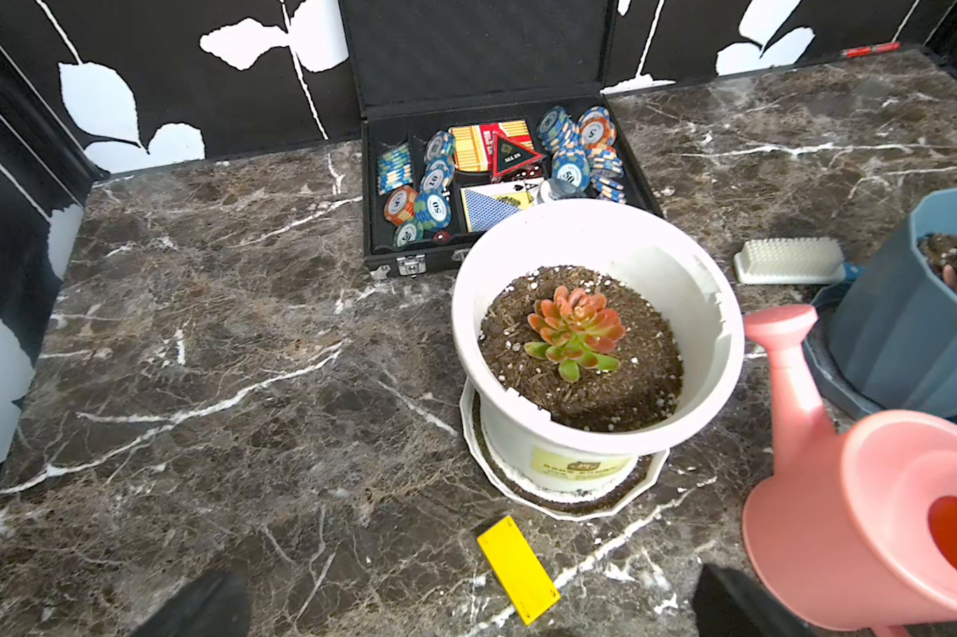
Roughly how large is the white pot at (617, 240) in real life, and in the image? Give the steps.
True size ≈ 16.1 cm
Edge pixels: (523, 211), (657, 451)
Apparent size = √((657 − 523)² + (451 − 211)²) = 275 px
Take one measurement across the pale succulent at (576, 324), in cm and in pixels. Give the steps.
True size ≈ 5.7 cm
Edge pixels: (567, 380), (583, 289)
Apparent size = √((583 − 567)² + (380 − 289)²) = 92 px
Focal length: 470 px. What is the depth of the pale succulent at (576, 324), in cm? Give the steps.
Distance = focal length × true size / apparent size = 470 × 5.7 / 92 = 29.1 cm
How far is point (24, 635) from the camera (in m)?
0.319
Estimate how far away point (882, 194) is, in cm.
50.8
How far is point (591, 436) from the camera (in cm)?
23.4
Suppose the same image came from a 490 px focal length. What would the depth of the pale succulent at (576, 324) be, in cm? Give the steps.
Distance = focal length × true size / apparent size = 490 × 5.7 / 92 = 30.4 cm
